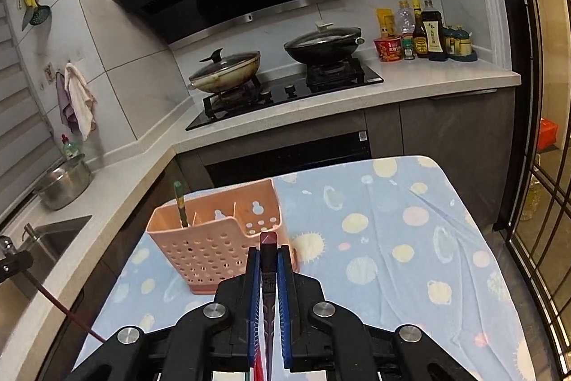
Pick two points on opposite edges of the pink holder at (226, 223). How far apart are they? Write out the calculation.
Real span ≈ 18.2 cm
Edges: (164, 255), (282, 222)
Span in the image = √((282 − 164)² + (255 − 222)²) = 123 px
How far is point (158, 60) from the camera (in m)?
1.183
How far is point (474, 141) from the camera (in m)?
0.817
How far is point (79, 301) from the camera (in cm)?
46.9
